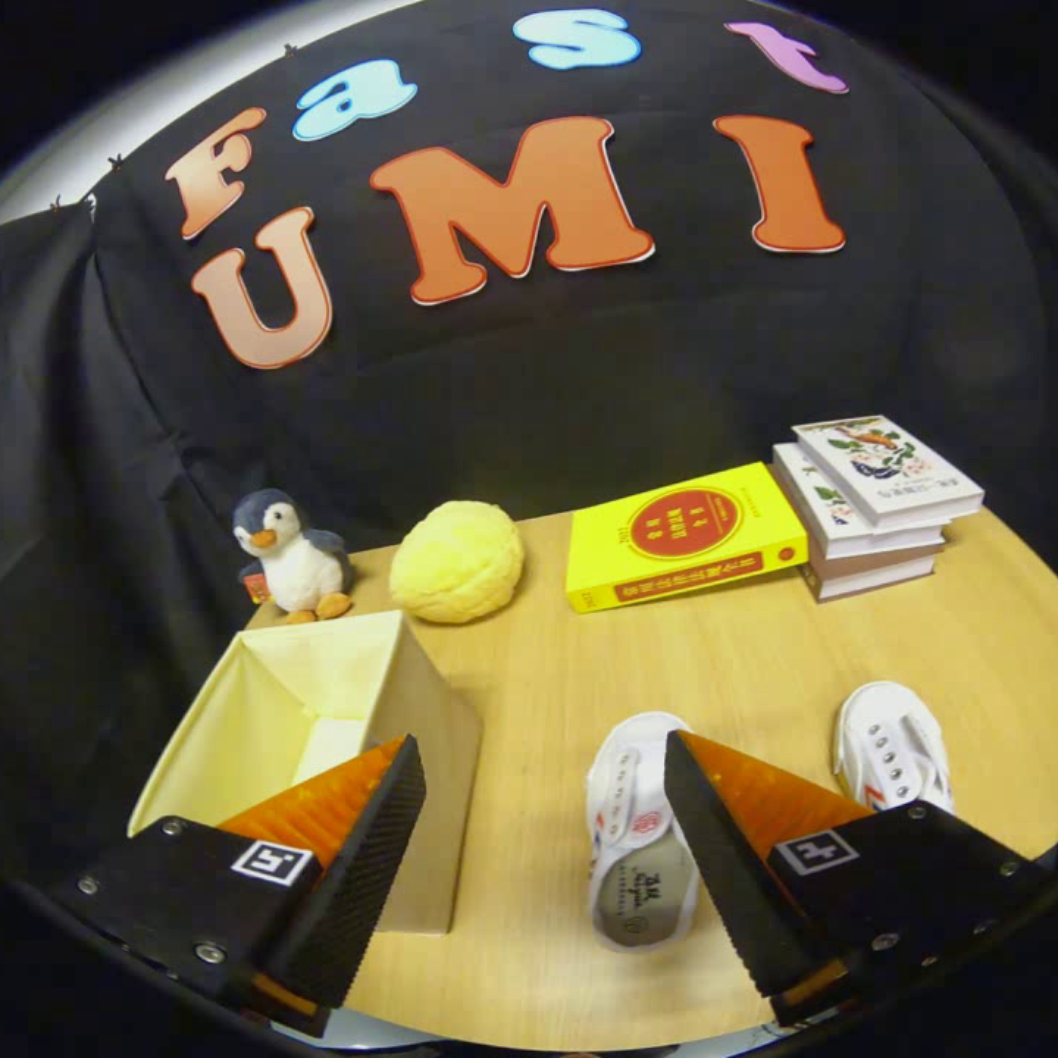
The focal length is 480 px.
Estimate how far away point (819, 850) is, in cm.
6.2
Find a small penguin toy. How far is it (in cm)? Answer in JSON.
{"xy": [303, 563], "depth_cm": 63.2}
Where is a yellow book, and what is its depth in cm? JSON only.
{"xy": [707, 531], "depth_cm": 49.1}
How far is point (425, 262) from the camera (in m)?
0.56
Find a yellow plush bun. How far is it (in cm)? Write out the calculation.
Location: (459, 553)
Opposite edges: (391, 562), (522, 562)
Size in the image = 522 − 391 = 131 px
True size ≈ 15.0 cm
Distance from the camera = focal length × true size / size in the image = 480 × 15.0 / 131 = 55.0 cm
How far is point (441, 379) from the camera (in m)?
0.70
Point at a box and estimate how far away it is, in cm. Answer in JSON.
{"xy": [322, 688], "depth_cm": 42.3}
